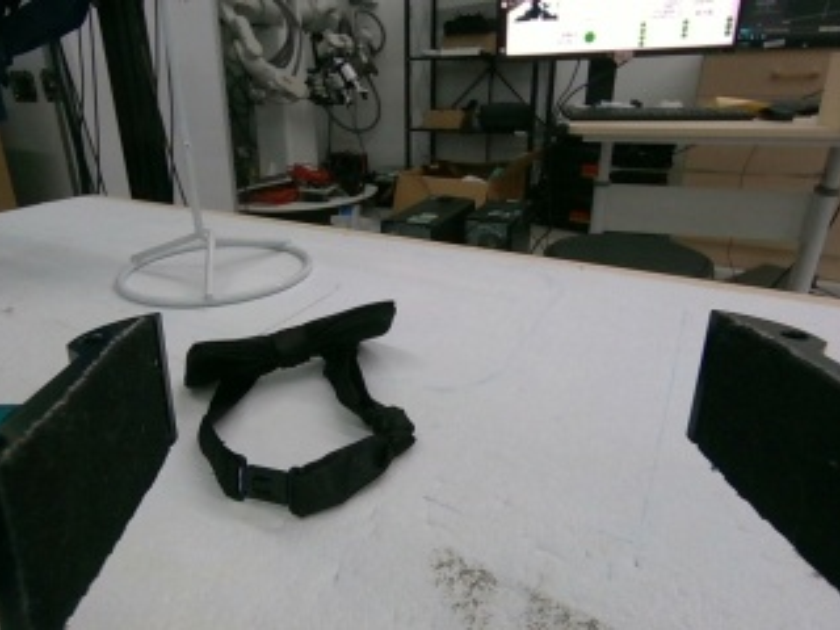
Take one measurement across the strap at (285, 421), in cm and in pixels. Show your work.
True size ≈ 6.8 cm
Opposite edges: (201, 441), (375, 401)
Size in the image = sqrt((375 - 201)^2 + (441 - 401)^2) = 179 px
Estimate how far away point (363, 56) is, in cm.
315.5
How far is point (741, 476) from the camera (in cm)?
7.4
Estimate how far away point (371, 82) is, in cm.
330.6
